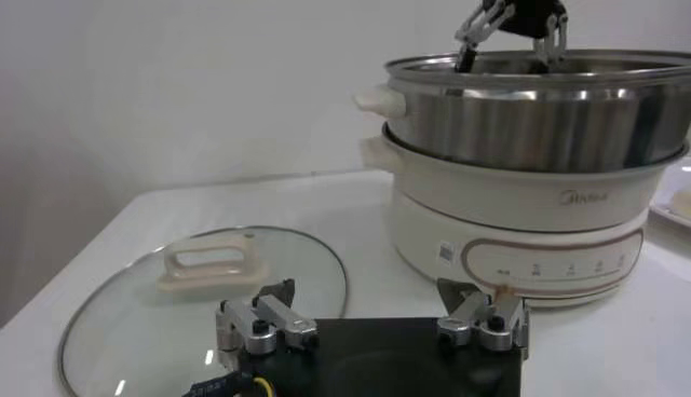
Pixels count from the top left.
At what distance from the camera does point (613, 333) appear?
Maybe 31 centimeters.
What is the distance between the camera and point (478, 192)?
Estimated at 31 centimeters.
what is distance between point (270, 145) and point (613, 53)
I get 53 centimeters.
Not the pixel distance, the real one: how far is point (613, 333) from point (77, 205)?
roughly 84 centimeters
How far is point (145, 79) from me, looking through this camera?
Looks like 59 centimeters.
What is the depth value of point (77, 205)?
It's about 67 centimeters away.
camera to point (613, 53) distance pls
Approximately 41 centimeters.
